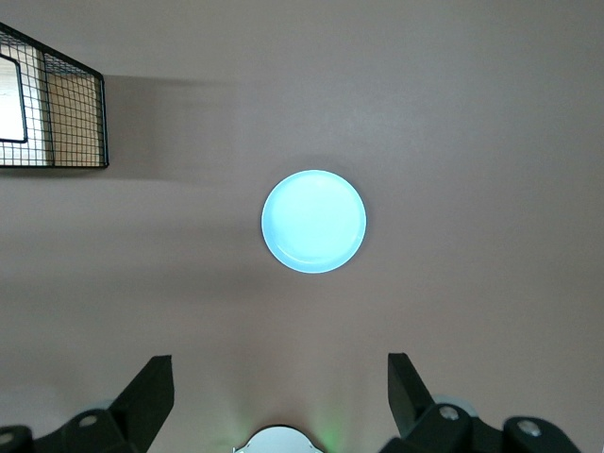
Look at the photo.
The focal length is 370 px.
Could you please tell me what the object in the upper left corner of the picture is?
It is a black wire mesh basket.
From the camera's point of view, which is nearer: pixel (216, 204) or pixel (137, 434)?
pixel (137, 434)
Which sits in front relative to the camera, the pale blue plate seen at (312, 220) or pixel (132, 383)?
pixel (132, 383)
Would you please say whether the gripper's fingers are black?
Yes, they are.
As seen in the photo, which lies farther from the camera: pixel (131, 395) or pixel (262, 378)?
pixel (262, 378)
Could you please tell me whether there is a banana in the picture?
No, there is no banana in the picture.
